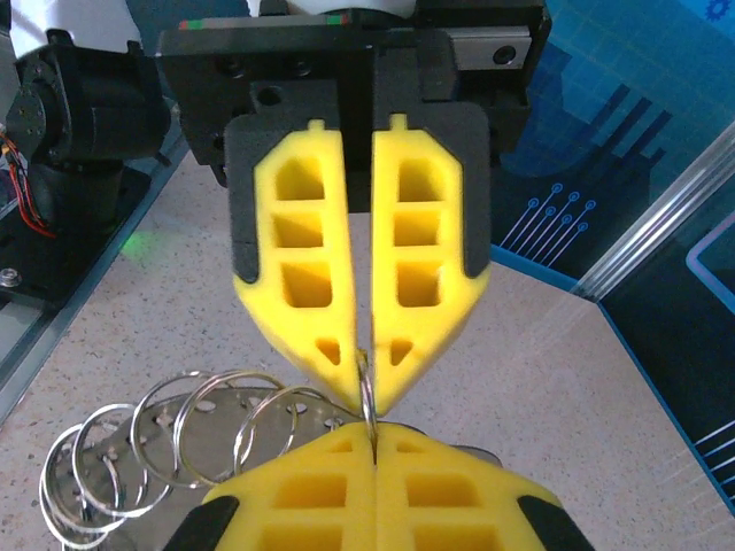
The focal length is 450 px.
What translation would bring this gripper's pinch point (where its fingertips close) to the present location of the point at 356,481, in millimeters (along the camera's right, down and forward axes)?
(-3, -4, -25)

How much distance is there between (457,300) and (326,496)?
47 mm

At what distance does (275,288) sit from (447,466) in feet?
0.164

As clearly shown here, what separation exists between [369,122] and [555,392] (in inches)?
19.56

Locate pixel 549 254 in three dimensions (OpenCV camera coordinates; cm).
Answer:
(33.2, -4.8, 82.6)

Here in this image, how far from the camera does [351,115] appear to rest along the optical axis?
0.399ft

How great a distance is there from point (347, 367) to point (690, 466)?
0.643m

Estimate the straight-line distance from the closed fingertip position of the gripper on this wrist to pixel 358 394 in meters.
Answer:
0.011

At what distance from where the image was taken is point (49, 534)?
22.6 cm

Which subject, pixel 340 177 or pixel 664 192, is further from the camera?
pixel 664 192

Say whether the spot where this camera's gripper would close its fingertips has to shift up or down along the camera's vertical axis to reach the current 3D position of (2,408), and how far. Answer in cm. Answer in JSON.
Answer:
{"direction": "down", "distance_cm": 3.9}

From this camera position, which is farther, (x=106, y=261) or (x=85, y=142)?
(x=106, y=261)

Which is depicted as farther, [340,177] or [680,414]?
[680,414]

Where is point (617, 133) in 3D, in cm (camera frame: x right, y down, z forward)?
(38.1, -22.5, 68.5)

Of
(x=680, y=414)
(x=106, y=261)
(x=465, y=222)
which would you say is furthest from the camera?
(x=680, y=414)

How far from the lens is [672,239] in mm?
756

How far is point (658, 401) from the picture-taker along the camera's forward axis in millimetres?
652

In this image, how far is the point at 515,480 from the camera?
0.067 metres

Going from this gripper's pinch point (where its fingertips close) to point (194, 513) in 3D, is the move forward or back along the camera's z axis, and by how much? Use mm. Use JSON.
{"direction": "back", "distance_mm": 33}

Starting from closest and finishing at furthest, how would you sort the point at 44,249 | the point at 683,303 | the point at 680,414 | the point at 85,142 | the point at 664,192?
the point at 85,142 < the point at 44,249 < the point at 680,414 < the point at 683,303 < the point at 664,192

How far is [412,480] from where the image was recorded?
70 millimetres

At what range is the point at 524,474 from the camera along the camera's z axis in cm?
40.9

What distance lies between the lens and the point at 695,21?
1.946 ft

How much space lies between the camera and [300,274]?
0.100 m

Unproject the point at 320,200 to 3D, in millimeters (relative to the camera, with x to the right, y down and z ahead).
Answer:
(-11, -18, 99)

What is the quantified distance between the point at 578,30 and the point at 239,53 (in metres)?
0.646

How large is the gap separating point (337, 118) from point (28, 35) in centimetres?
29.1
